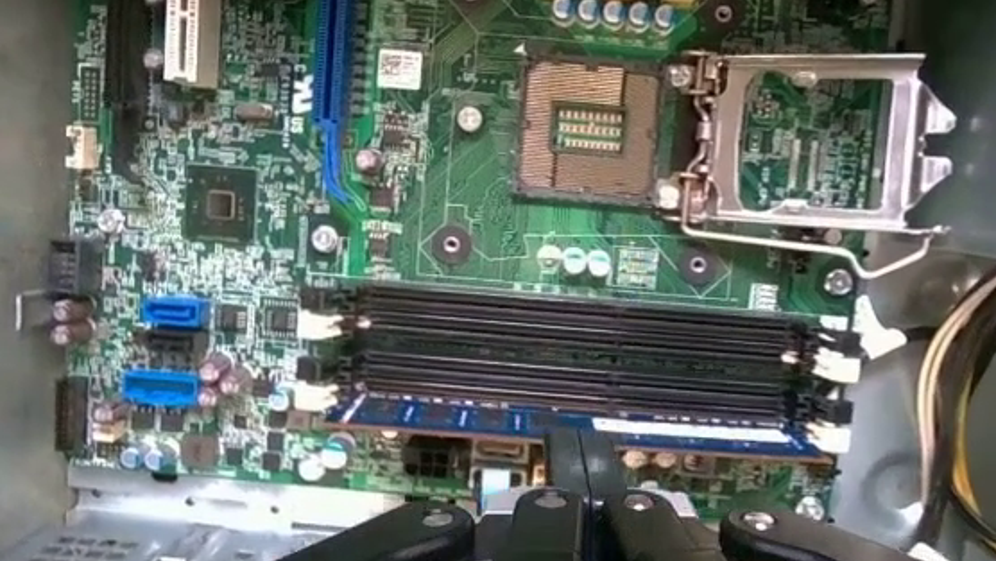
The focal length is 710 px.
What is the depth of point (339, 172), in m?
0.21
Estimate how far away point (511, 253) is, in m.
0.21
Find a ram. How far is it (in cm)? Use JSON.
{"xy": [493, 413], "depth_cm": 20.5}
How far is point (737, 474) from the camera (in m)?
0.22
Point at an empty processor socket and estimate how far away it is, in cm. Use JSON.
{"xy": [584, 129], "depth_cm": 21.1}
